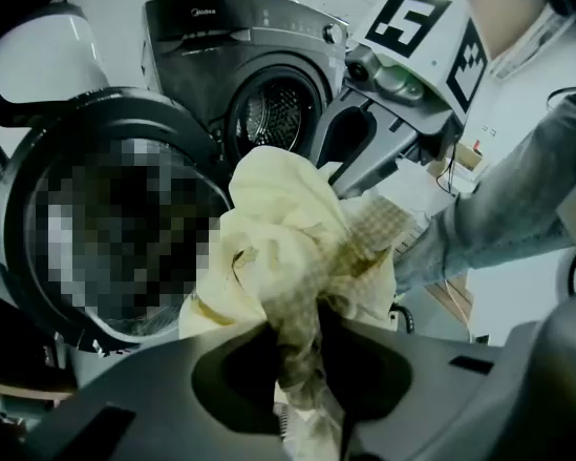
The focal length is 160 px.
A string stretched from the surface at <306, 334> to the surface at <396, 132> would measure 14.5 centimeters.
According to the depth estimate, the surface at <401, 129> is 8.3 centimeters from the camera.
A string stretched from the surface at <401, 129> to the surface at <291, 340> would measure 15.4 centimeters.
